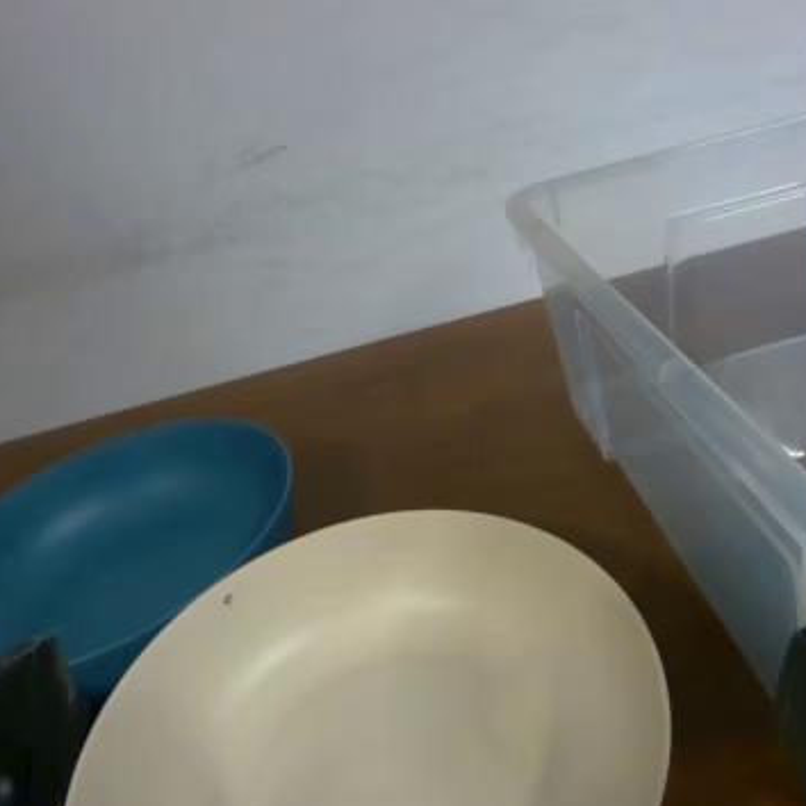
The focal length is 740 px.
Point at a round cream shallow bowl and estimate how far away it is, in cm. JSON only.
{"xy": [410, 672], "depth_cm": 31.5}
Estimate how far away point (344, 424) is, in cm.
52.2
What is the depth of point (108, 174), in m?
0.541
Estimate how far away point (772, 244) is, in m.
0.449
